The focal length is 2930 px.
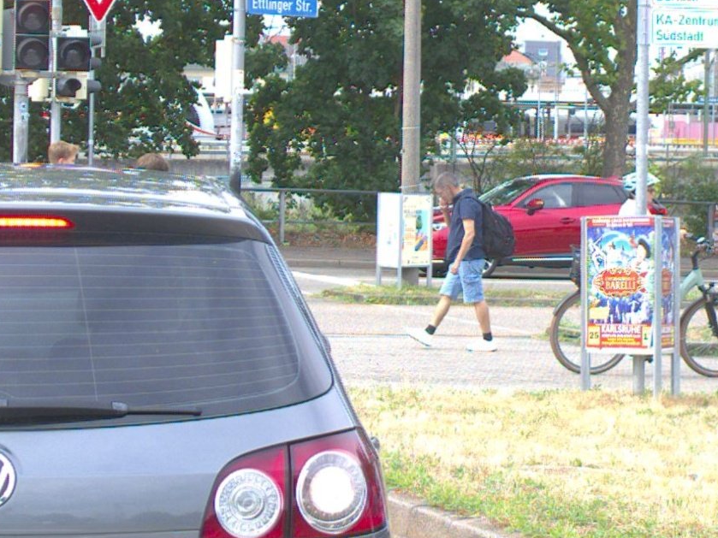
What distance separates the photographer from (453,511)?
1239 cm

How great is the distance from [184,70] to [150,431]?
140 feet

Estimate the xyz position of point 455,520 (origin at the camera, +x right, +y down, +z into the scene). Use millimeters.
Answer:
(402, 1040, 12231)

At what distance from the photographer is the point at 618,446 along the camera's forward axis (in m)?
15.6

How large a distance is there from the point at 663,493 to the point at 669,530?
1.61 metres

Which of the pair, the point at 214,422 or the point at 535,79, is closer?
the point at 214,422

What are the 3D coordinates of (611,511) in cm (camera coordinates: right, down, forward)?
(105, 100, 1222)

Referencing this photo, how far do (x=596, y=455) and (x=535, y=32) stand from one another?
3322 cm

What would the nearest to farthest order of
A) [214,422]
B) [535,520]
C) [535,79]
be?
[214,422]
[535,520]
[535,79]

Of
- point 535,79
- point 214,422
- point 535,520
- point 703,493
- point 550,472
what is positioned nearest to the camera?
point 214,422

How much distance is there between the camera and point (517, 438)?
52.4ft

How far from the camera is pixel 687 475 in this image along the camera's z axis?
46.0ft

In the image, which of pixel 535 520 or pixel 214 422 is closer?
pixel 214 422

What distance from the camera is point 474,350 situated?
1063 inches

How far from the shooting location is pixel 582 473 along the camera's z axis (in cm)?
1404

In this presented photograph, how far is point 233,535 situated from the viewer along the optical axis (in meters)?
5.43

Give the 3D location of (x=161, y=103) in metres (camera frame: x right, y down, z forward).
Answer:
(-3.42, -2.85, 50.64)

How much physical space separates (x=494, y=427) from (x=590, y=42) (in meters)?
32.5

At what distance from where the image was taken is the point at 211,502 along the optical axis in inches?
214

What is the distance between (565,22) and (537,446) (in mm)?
34232

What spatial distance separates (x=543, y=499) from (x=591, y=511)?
48 cm

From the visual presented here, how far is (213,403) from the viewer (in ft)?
22.1
